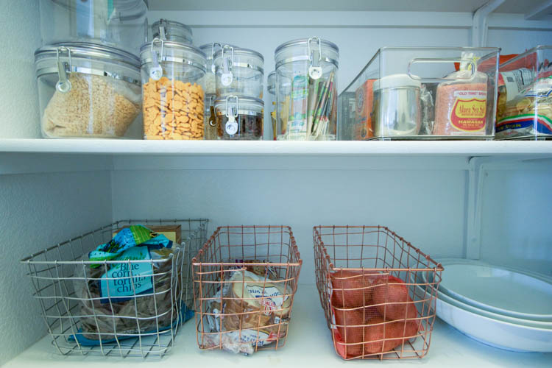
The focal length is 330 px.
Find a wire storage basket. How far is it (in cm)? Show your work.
Location: (104, 286)
Edges: (42, 310), (190, 274)
Apparent span = sqrt((190 - 42)**2 + (310 - 274)**2) = 152 px
True span ~ 28.4 cm
Depth = focal length * true span / apparent span = 330 * 28.4 / 152 = 61.7 cm
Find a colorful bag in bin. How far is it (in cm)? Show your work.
Location: (126, 290)
Edges: (87, 344), (165, 237)
Apparent span = sqrt((165 - 87)**2 + (344 - 237)**2) = 132 px
True span ~ 24.3 cm
Depth = focal length * true span / apparent span = 330 * 24.3 / 132 = 60.8 cm
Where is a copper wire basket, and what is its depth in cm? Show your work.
Location: (374, 292)
Edges: (336, 226), (413, 357)
Apparent span = sqrt((413 - 336)**2 + (357 - 226)**2) = 152 px
True span ~ 27.9 cm
Depth = focal length * true span / apparent span = 330 * 27.9 / 152 = 60.6 cm
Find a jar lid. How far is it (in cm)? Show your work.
Location: (86, 54)
Edges: (34, 56), (139, 65)
Apparent span = sqrt((139 - 34)**2 + (65 - 56)**2) = 105 px
True span ~ 18.6 cm
Depth = focal length * true span / apparent span = 330 * 18.6 / 105 = 58.5 cm
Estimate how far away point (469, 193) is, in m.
0.871
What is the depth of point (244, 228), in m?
0.871
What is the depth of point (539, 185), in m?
0.881
